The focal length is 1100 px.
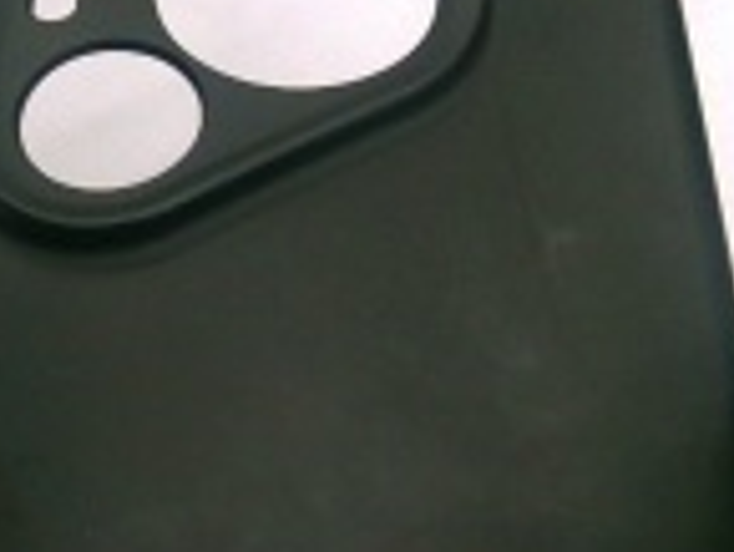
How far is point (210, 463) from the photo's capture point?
9.2cm

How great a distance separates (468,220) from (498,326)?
1.1cm

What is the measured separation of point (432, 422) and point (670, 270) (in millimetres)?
27

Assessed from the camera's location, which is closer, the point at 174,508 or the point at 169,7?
the point at 174,508

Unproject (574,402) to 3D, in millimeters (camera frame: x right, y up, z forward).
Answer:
(18, -11, 98)

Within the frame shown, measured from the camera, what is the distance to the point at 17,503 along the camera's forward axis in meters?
0.089

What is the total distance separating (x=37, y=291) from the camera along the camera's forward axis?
0.098 metres

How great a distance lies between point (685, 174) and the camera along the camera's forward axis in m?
0.110

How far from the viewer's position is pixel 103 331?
97 mm

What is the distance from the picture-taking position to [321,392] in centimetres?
9.6

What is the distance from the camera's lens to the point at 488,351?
0.099 metres

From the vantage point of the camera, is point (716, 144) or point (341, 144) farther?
point (716, 144)

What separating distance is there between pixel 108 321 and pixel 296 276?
0.018 meters

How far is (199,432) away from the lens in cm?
9.3

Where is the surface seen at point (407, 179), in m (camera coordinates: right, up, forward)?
(0.003, 0.009, 0.106)

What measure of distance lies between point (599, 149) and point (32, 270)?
0.055 meters

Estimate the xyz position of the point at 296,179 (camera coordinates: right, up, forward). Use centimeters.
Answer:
(-0.7, 0.9, 10.5)

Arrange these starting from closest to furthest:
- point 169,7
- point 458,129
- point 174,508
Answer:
point 174,508 → point 458,129 → point 169,7

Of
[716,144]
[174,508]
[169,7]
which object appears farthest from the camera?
[716,144]

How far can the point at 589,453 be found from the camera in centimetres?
9.6

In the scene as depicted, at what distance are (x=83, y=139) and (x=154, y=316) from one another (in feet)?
0.354

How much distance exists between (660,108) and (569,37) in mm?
12
